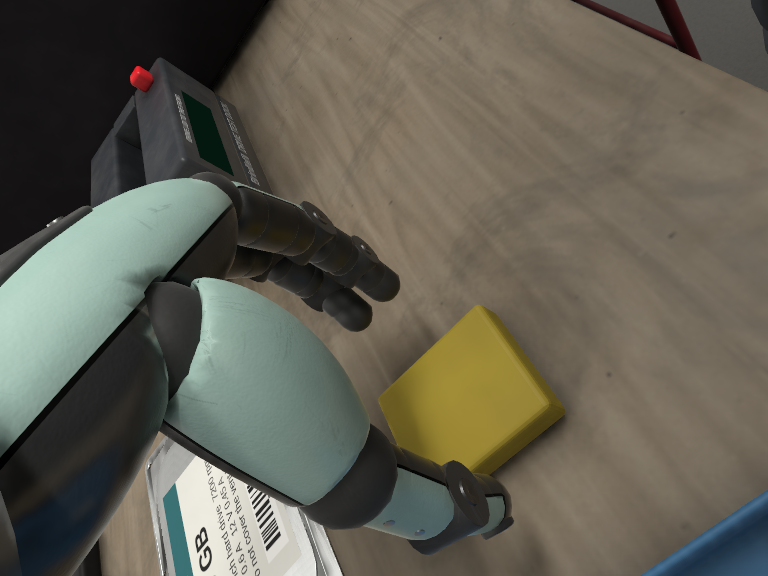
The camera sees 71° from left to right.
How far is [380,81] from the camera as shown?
277 millimetres

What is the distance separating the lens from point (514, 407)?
0.152 m

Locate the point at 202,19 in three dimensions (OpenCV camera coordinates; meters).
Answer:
(-0.134, -0.198, 0.401)

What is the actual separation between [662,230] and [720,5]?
111.7 centimetres

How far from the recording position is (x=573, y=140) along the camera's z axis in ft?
0.604

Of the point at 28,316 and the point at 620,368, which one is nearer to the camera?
the point at 28,316

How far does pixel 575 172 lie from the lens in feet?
0.588

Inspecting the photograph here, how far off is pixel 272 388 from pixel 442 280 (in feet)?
0.432

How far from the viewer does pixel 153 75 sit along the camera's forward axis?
339 millimetres

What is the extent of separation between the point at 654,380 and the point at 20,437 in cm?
13.8

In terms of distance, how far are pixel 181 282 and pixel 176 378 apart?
17 millimetres

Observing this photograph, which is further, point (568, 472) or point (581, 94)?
point (581, 94)

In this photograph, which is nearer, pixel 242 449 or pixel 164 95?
pixel 242 449

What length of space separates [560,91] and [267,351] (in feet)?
0.535

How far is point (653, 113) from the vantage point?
0.167 metres

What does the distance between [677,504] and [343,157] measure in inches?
8.24

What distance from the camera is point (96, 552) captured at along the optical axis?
0.302m

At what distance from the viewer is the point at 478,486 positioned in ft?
0.380

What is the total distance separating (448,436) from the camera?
163mm

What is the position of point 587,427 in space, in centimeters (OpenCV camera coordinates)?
(5.6, 3.8, 14.8)

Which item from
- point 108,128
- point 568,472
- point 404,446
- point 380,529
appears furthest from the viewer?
point 108,128

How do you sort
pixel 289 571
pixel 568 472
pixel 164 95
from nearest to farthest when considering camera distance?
1. pixel 568 472
2. pixel 289 571
3. pixel 164 95

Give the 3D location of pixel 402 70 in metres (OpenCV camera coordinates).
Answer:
(0.009, -0.107, 0.267)
